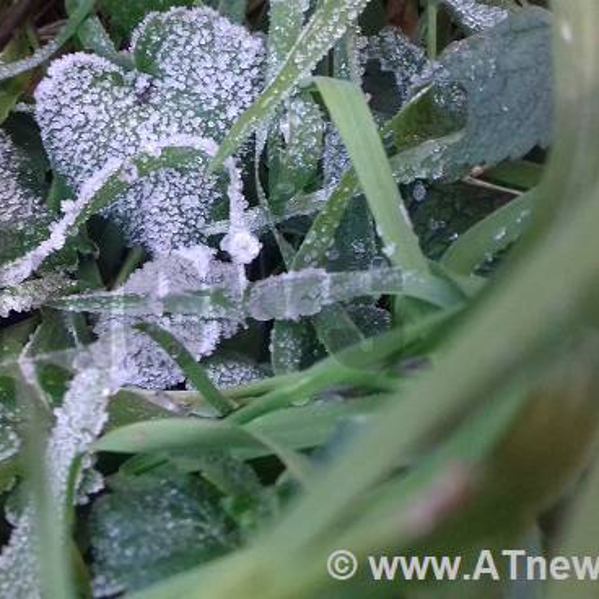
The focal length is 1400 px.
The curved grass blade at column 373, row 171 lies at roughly 21.9 centimetres from the camera.
